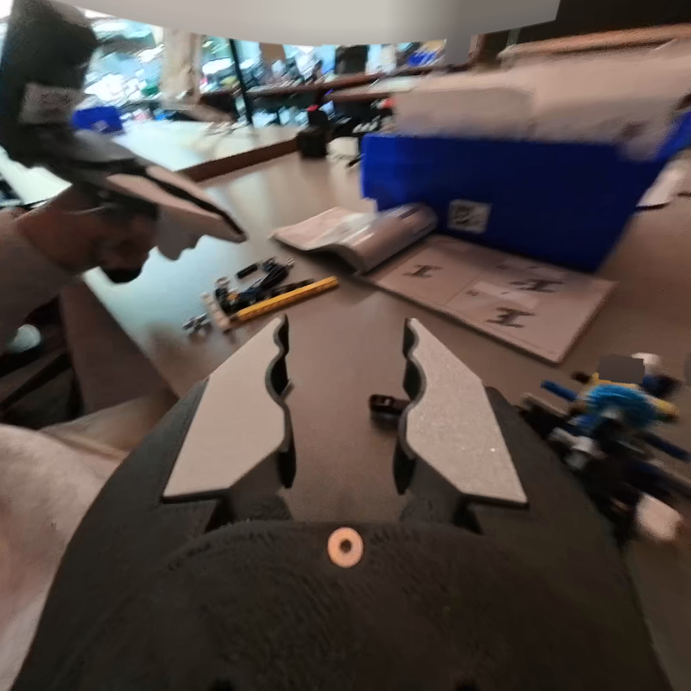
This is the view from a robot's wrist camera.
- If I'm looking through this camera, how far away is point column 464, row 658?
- 3.9 cm
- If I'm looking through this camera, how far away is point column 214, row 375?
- 9.4 cm
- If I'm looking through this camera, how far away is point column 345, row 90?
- 204.1 cm
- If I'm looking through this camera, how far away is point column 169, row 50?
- 103.3 cm
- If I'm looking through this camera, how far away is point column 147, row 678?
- 3.8 cm
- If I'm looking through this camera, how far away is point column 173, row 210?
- 24.0 cm
